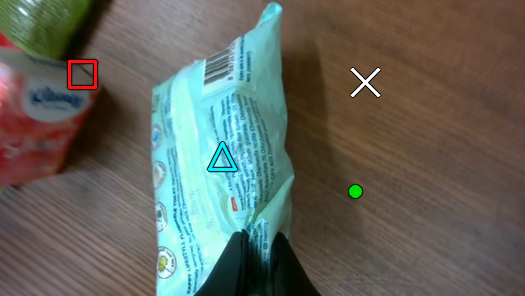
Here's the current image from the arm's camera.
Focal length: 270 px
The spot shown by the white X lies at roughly 13cm from the camera.
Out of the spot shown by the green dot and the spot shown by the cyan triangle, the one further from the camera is the spot shown by the green dot.
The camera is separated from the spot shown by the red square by 16cm.
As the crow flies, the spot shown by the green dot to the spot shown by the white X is 6cm.
